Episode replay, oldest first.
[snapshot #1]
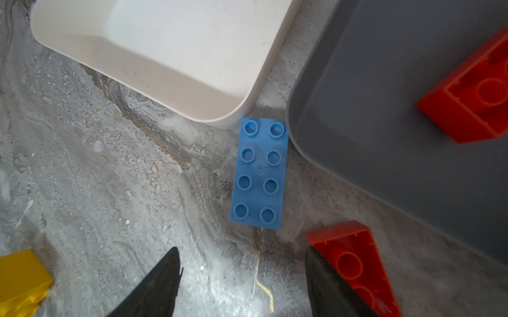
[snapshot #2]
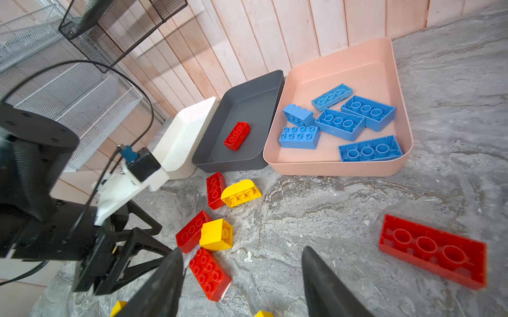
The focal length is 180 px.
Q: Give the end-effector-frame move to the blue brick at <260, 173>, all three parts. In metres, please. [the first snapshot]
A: 0.013 m to the right, 0.029 m up and 0.032 m forward from the fingertips.
